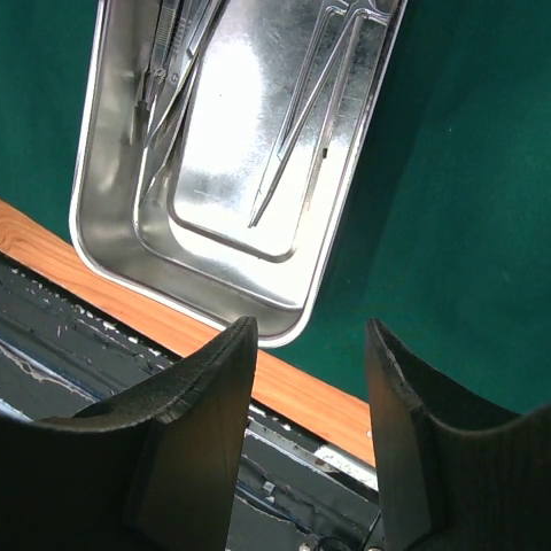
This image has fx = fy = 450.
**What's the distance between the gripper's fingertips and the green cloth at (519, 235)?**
about 13.2 centimeters

